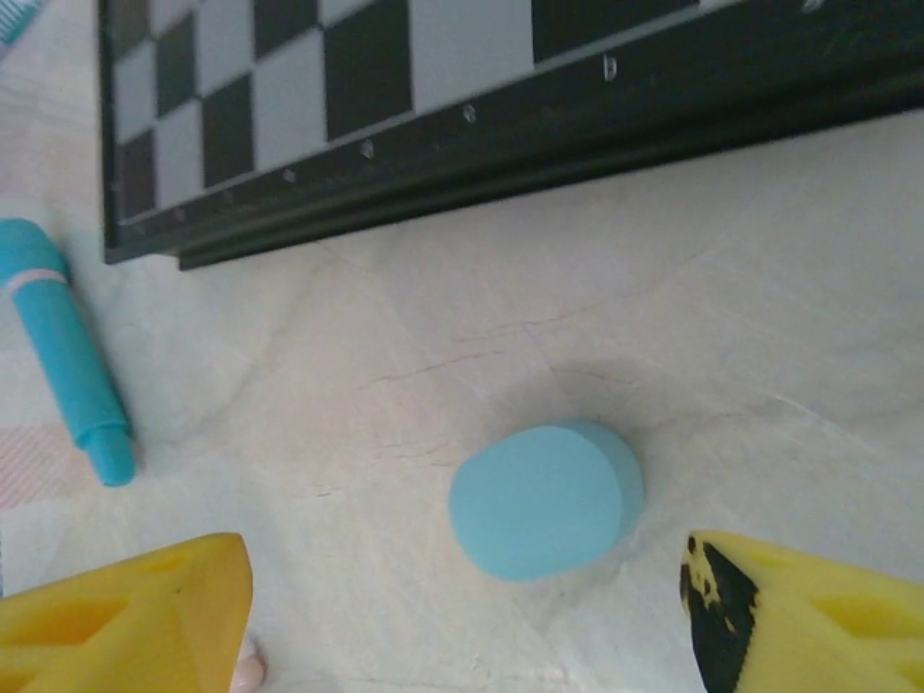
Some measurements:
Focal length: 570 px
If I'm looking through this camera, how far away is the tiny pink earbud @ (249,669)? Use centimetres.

28 cm

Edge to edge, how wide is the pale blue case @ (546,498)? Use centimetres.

4 cm

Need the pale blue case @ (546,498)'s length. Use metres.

0.06 m

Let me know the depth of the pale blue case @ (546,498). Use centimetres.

16 cm

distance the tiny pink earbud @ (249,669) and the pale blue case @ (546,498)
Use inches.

8 in

